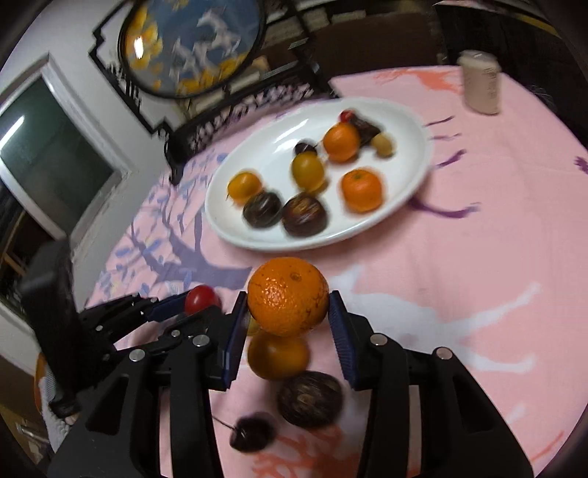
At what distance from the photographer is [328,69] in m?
0.86

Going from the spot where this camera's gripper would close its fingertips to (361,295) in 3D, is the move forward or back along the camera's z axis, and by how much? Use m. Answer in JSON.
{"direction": "forward", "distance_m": 0.022}

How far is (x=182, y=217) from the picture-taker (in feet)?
1.06

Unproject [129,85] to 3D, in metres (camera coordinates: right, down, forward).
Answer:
(-0.343, -0.330, 0.300)

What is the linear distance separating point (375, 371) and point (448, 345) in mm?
80

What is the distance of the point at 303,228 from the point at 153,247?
0.28 m

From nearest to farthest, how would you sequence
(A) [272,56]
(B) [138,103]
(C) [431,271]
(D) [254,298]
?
(D) [254,298] < (C) [431,271] < (B) [138,103] < (A) [272,56]

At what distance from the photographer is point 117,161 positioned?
990mm

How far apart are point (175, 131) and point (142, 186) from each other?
921 millimetres

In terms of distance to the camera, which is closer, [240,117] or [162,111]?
[240,117]

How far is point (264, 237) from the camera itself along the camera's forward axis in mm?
207

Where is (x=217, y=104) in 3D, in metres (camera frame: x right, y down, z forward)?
(-0.151, -0.278, 0.387)

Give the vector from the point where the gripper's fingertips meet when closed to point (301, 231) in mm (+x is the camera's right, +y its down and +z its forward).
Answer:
(8, -44, 51)

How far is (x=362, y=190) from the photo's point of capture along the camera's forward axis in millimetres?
163

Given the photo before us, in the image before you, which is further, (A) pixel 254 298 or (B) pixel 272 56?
(B) pixel 272 56

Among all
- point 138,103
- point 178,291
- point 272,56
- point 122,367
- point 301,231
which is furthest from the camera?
point 272,56

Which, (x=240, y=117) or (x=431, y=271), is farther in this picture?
(x=240, y=117)

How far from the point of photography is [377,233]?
0.17 m

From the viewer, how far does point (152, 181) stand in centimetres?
114.1

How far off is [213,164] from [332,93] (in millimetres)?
253

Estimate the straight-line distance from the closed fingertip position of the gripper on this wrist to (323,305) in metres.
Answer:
0.02

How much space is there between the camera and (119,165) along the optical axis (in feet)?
3.31

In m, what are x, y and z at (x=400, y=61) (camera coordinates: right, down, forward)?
(0.489, -0.794, 0.678)

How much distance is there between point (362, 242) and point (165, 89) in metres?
0.47

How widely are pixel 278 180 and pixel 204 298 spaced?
0.16m

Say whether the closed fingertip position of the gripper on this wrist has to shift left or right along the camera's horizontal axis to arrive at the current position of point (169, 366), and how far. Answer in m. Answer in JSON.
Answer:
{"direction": "left", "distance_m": 0.046}

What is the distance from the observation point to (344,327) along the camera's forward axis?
0.09 meters
